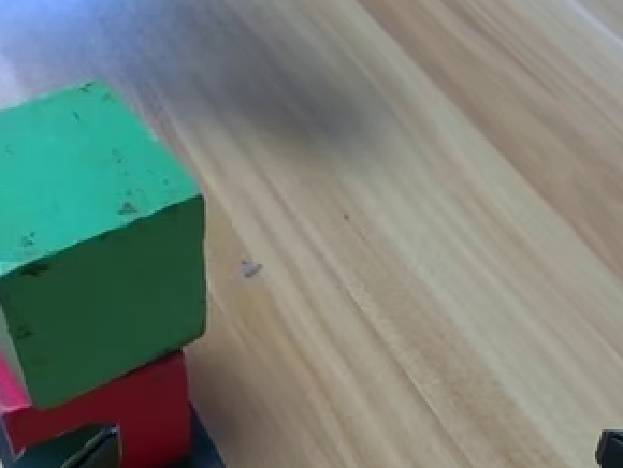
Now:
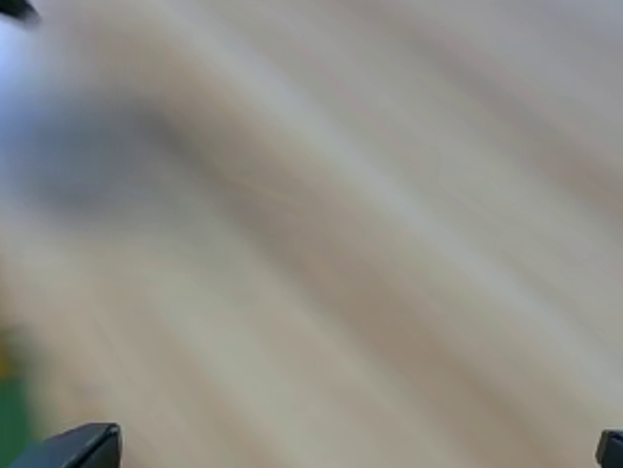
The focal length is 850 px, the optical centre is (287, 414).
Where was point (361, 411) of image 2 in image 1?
[573, 319]
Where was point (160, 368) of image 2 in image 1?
[319, 245]
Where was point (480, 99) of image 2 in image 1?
out of view
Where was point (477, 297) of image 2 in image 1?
out of view
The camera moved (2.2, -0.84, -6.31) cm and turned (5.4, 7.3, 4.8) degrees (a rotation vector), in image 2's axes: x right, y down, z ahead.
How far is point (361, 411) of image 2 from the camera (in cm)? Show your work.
Match in image 1: (573, 319)
Lens distortion: small
With the camera's turn undone = (573, 319) rotated by (-5.4, -7.3, -4.8) degrees = (450, 383)
Parallax in x = 450 - 361 = 89 px
Pixels from centre = 450 - 287 = 163 px
Depth = (focal length * move right - pixels from centre * move ahead) / parallax = (850 * 2.2 - 163 * (-6.31)) / 89 = (1870 - (-1028.53)) / 89 = 2898.53 / 89 = 32.6 cm
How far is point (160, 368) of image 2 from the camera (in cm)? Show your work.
Match in image 1: (319, 245)
Lens distortion: small
With the camera's turn undone = (319, 245) rotated by (-5.4, -7.3, -4.8) degrees = (200, 329)
Parallax in x = 200 - 160 = 40 px
Pixels from centre = 200 - 287 = -87 px
Depth = (focal length * move right - pixels from centre * move ahead) / parallax = (850 * 2.2 - (-87) * (-6.31)) / 40 = (1870 - 548.97) / 40 = 1321.03 / 40 = 33.0 cm
